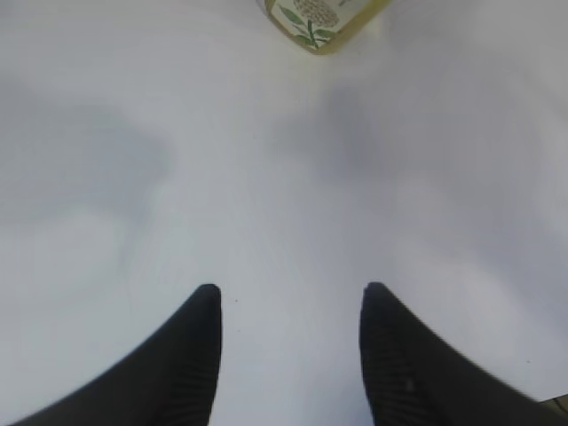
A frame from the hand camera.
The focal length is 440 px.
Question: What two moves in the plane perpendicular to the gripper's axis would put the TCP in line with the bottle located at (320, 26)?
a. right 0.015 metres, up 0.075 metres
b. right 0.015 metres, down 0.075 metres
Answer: a

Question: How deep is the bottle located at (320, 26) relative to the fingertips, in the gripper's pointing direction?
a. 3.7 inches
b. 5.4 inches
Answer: b

